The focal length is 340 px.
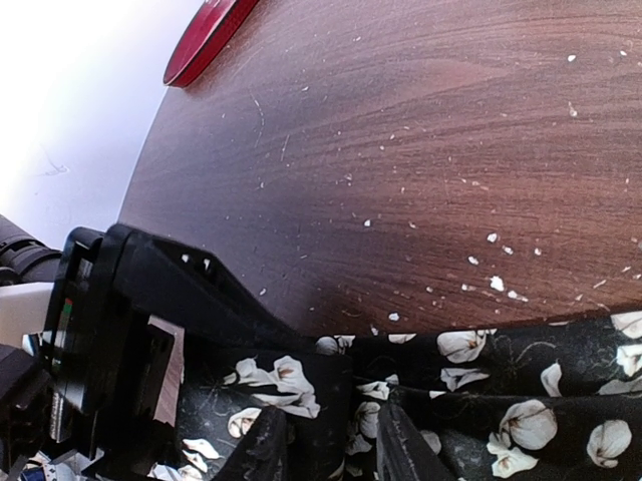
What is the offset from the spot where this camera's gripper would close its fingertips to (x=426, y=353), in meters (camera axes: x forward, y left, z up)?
(0.013, -0.032, 0.017)

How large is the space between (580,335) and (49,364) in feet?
0.577

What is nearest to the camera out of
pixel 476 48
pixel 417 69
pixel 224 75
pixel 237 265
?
pixel 476 48

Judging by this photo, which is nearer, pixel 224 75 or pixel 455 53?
pixel 455 53

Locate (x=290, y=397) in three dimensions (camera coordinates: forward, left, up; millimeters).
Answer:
(93, 10, -47)

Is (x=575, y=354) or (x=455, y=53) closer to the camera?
(x=575, y=354)

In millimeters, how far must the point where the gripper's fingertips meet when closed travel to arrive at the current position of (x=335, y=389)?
10

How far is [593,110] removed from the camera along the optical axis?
0.279 ft

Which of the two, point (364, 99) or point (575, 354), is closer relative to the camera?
point (575, 354)

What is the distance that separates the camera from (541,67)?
10.2 cm

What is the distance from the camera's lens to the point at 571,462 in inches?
2.34

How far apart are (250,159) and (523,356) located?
0.674ft

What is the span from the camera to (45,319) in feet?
0.321

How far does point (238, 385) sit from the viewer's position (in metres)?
0.098

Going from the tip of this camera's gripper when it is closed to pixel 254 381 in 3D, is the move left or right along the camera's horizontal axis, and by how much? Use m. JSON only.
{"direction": "left", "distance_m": 0.023}

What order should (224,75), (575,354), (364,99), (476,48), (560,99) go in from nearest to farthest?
1. (575,354)
2. (560,99)
3. (476,48)
4. (364,99)
5. (224,75)

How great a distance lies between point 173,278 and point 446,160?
0.106m

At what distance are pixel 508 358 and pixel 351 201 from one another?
0.309 ft

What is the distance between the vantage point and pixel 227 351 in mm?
103

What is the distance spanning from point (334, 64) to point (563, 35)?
0.448 ft

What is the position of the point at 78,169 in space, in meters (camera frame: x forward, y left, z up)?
(0.517, 0.465, 0.130)

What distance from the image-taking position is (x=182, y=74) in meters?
0.414

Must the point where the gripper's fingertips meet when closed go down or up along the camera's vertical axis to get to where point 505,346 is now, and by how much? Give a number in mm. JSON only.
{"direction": "up", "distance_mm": 23}

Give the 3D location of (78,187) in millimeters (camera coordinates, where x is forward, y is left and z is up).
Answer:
(523, 467, 96)

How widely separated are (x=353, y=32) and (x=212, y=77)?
0.250 m

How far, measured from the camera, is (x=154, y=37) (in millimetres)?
563

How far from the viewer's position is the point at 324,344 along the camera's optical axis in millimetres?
128
